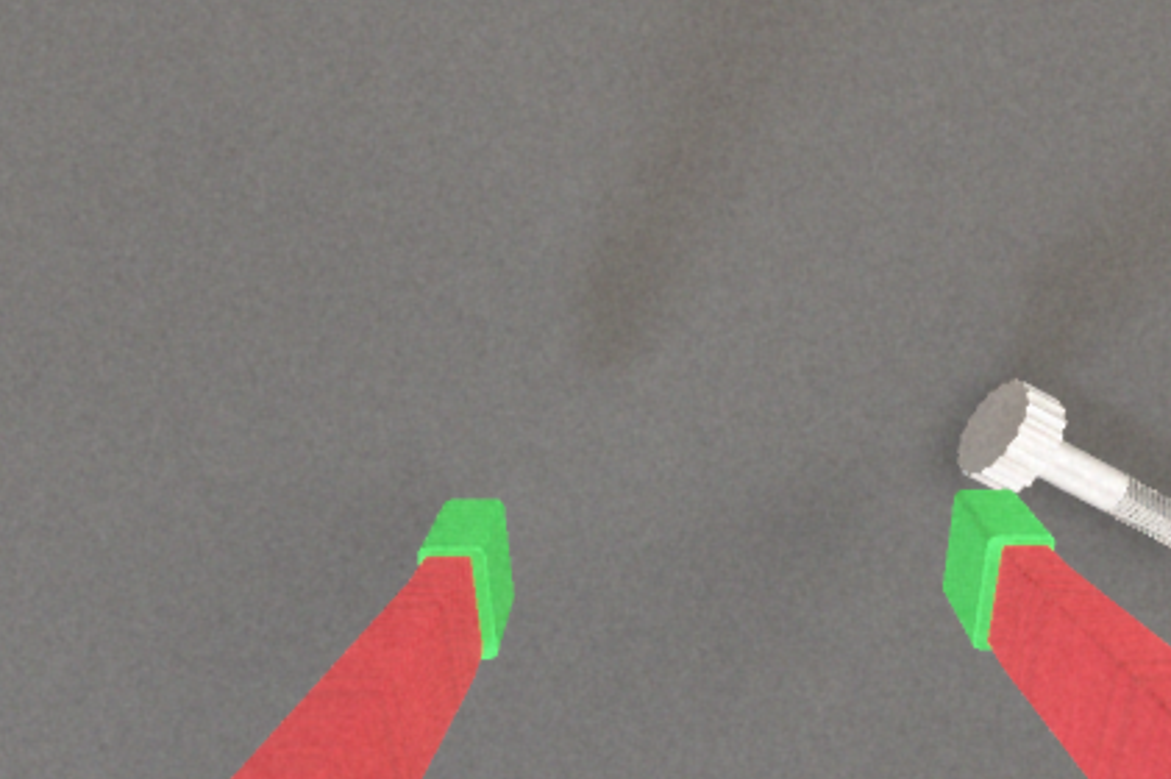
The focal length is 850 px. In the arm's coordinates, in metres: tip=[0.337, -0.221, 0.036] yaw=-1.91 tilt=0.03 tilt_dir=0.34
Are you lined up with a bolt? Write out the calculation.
Bolt: at (1027, 446)
Going straight down, the gripper lands at: (719, 449)
Offset right in the picture ≈ 0.065 m
Offset up in the picture ≈ 0.009 m
Picture right, in the arm's axes = (cos(yaw), sin(yaw)) = (cos(-1.91), sin(-1.91)) = (-0.333, -0.943)
Picture up, in the arm's axes = (-sin(yaw), cos(yaw)) = (0.943, -0.333)
Move = offset right × picture right + offset up × picture up = 0.065 × (-0.333, -0.943) + 0.009 × (0.943, -0.333) = (-0.013, -0.064) m
Goal = tip + move = (0.337, -0.221) + (-0.013, -0.064) = (0.324, -0.285) m
Distance to move = √((-0.013)² + (-0.064)²) = 0.065 m
Lined up (within 0.02 m)? 0.065 ≥ 0.02, so no
